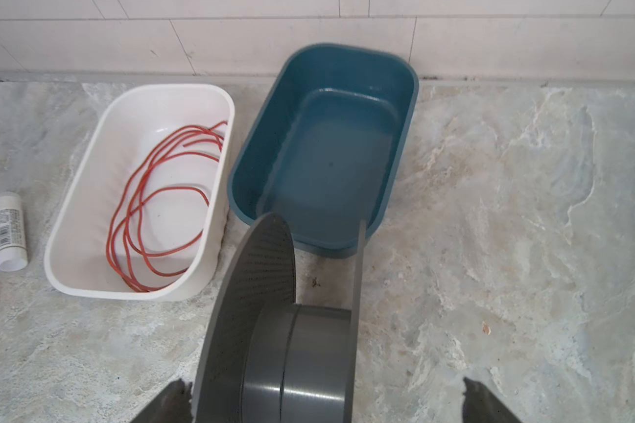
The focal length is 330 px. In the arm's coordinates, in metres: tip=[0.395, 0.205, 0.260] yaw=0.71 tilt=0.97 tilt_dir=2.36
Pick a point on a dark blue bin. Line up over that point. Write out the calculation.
Dark blue bin: at (322, 148)
Where the gripper would land: (348, 404)
Gap right in the picture ≈ -0.022 m
Gap up in the picture ≈ 0.269 m
Picture right, in the arm's axes = (cos(yaw), sin(yaw)) = (cos(0.71), sin(0.71)) = (0.758, 0.652)
Picture up, in the arm's axes = (-sin(yaw), cos(yaw)) = (-0.652, 0.758)
Move = gap right * picture right + gap up * picture up = -0.022 * (0.758, 0.652) + 0.269 * (-0.652, 0.758) = (-0.192, 0.190) m
New position = tip + move = (0.395, 0.205) + (-0.192, 0.190) = (0.203, 0.395) m
Length of the move = sqrt((-0.192)^2 + 0.190^2) = 0.270 m
Lined up to begin with (within 0.02 m)? 0.270 >= 0.02, so no
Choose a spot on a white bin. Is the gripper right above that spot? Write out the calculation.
White bin: at (150, 111)
Where the gripper would land: (348, 404)
Gap right in the picture ≈ -0.244 m
Gap up in the picture ≈ 0.315 m
Picture right, in the arm's axes = (cos(yaw), sin(yaw)) = (cos(0.71), sin(0.71)) = (0.758, 0.652)
Picture up, in the arm's axes = (-sin(yaw), cos(yaw)) = (-0.652, 0.758)
Move = gap right * picture right + gap up * picture up = -0.244 * (0.758, 0.652) + 0.315 * (-0.652, 0.758) = (-0.390, 0.080) m
New position = tip + move = (0.395, 0.205) + (-0.390, 0.080) = (0.005, 0.285) m
Length of the move = sqrt((-0.390)^2 + 0.080^2) = 0.398 m
Lined up (within 0.02 m)? 0.398 >= 0.02, so no
